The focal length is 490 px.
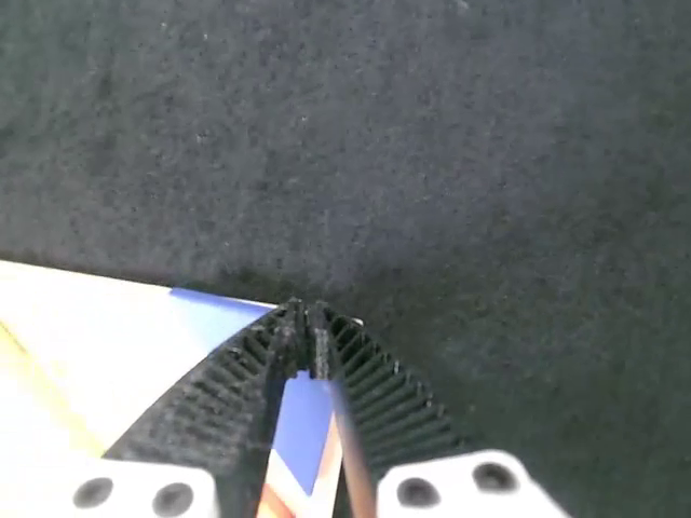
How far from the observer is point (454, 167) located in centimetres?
14.0

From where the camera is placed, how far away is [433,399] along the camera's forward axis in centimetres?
9.7

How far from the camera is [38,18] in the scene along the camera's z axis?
0.138 meters

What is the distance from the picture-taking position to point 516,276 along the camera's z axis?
0.143m

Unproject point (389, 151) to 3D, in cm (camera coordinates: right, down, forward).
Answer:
(1.4, -2.9, 14.0)

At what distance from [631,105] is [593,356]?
73mm

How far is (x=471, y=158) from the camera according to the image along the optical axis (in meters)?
0.140

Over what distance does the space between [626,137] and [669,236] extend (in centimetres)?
3.1

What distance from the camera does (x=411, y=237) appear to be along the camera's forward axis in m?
0.142

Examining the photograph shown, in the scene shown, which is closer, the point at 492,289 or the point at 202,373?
the point at 202,373

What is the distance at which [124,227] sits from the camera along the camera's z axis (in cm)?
14.3

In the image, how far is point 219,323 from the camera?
0.138m

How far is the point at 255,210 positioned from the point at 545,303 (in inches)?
3.49

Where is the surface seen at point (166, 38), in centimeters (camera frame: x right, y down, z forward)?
(-4.8, -6.0, 13.8)

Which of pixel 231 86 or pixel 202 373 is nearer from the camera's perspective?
pixel 202 373

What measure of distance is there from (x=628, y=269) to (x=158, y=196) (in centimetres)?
13.8

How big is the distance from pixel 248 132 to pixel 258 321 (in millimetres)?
55

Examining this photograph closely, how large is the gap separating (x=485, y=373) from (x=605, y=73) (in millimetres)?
92

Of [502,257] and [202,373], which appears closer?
[202,373]

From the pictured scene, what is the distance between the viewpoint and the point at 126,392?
146mm

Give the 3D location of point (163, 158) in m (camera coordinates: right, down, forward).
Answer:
(-0.050, -0.027, 0.141)
